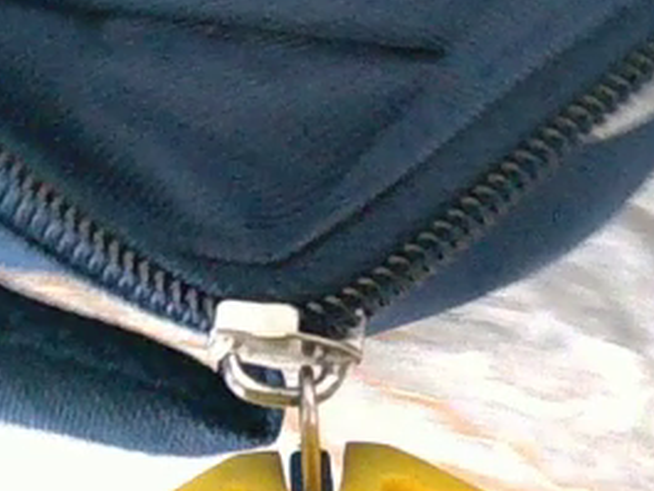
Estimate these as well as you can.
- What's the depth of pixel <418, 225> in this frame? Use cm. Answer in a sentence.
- Pixel <418, 225> appears at a camera distance of 11.0 centimetres.
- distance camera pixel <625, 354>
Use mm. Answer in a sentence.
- In this image, the depth of pixel <625, 354> is roughly 195 millimetres.
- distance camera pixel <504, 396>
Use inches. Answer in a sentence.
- From where the picture was taken, pixel <504, 396> is about 7.7 inches away.
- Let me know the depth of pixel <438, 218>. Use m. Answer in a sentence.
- In camera coordinates, pixel <438, 218> has a depth of 0.111 metres.
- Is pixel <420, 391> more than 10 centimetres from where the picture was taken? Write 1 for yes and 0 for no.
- 1
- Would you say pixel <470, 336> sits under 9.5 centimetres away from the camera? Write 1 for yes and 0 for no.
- 0
